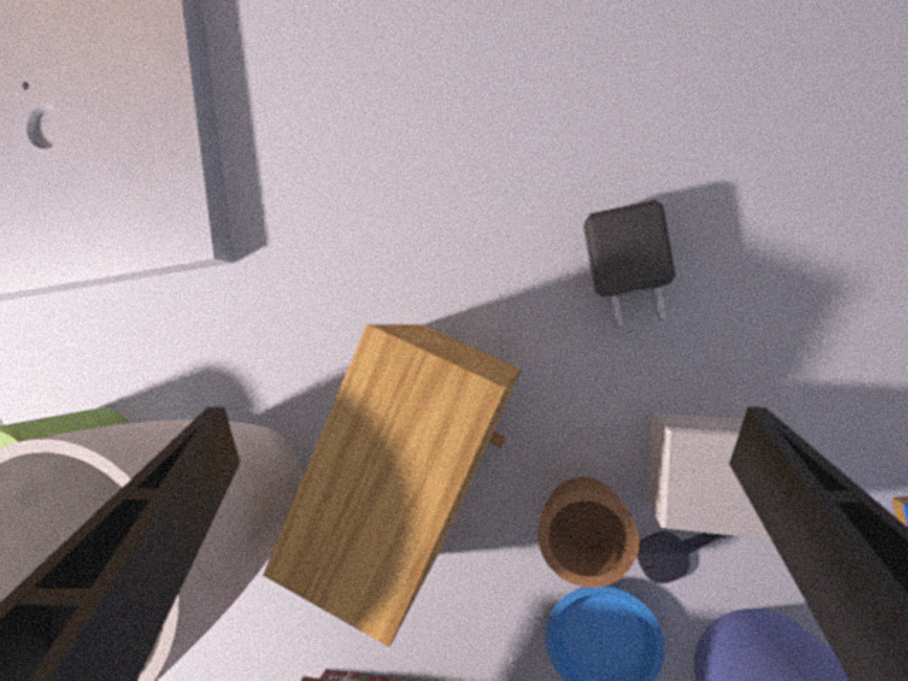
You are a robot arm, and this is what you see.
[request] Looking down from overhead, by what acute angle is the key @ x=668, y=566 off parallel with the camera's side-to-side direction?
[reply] About 28°.
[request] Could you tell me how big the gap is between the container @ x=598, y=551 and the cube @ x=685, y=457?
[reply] About 0.9 cm.
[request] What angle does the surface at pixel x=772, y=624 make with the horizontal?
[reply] About 81°.
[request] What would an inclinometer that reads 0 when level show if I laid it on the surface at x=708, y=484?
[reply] About 0°.
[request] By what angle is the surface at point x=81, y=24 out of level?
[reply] About 0°.
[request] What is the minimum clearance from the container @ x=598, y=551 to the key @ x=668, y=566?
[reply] About 1.0 cm.
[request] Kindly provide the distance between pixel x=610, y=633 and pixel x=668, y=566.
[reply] About 4.4 cm.
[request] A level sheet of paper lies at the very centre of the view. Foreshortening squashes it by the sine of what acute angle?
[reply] About 79°.
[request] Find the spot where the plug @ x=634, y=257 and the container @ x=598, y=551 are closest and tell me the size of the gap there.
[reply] About 7.2 cm.
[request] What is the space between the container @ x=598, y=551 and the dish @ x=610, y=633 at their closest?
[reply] About 1.2 cm.
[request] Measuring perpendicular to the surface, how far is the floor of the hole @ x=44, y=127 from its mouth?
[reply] About 0.5 cm.
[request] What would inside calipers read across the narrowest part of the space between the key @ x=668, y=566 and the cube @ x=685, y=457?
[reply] About 0.5 cm.
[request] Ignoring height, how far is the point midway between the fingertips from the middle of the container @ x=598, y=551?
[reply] About 7.5 cm.
